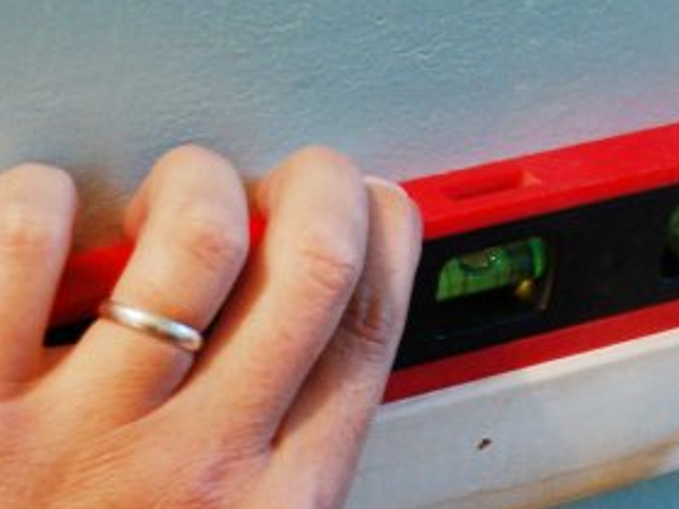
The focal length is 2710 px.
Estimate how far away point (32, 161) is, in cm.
54.7
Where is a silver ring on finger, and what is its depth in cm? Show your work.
Position in the image: (153, 326)
Edges: (100, 304), (202, 345)
Apparent size = √((202 - 100)² + (345 - 304)²) = 110 px
Actual size ≈ 2.1 cm
Distance = focal length × actual size / apparent size = 2710 × 2.1 / 110 = 51.7 cm
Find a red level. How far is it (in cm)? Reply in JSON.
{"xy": [592, 238], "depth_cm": 59.4}
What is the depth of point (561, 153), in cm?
59.7
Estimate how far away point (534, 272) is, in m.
0.59
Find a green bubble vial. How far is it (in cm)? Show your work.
Position in the image: (495, 270)
Edges: (437, 284), (549, 260)
Apparent size = √((549 - 437)² + (284 - 260)²) = 115 px
Actual size ≈ 2.5 cm
Distance = focal length × actual size / apparent size = 2710 × 2.5 / 115 = 58.9 cm
